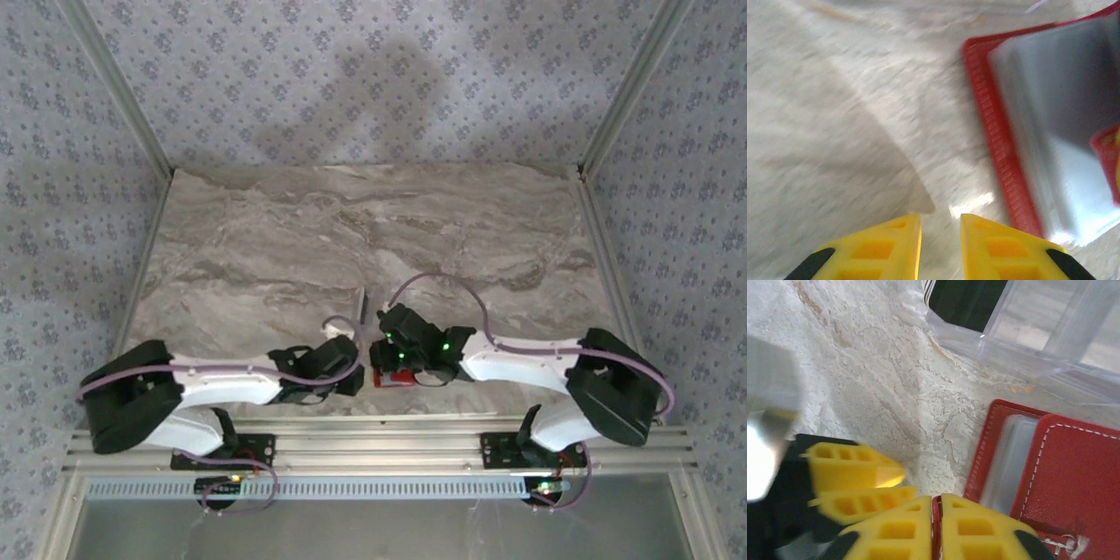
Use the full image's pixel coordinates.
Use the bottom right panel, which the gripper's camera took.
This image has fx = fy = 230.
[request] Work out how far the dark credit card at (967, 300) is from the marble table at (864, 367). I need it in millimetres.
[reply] 94mm
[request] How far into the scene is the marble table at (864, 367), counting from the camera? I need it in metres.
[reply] 0.184m
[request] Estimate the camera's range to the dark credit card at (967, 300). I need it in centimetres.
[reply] 14.4cm
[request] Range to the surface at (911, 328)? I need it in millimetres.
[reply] 164mm
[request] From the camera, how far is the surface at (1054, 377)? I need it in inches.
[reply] 4.8in
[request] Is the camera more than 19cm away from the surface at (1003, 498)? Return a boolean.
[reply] false
